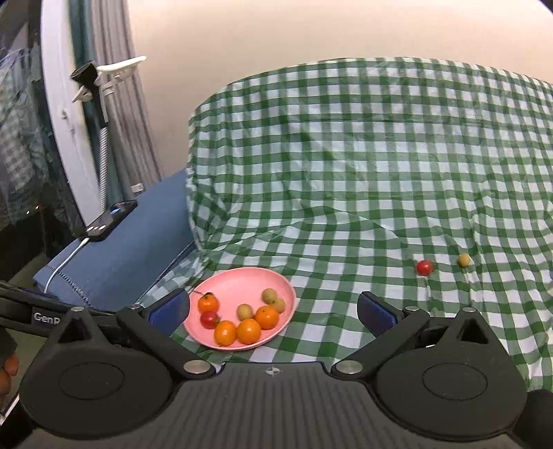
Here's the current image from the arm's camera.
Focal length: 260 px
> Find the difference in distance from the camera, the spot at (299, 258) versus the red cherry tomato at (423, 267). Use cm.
12.6 cm.
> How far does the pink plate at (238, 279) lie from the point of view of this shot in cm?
50.2 cm.
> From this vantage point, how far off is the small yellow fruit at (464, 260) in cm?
42.3 cm.
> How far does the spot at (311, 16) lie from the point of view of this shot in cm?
64.8 cm.
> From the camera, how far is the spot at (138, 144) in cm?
98.2 cm.
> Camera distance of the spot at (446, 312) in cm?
34.0 cm.
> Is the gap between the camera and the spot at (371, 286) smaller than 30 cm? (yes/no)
No.
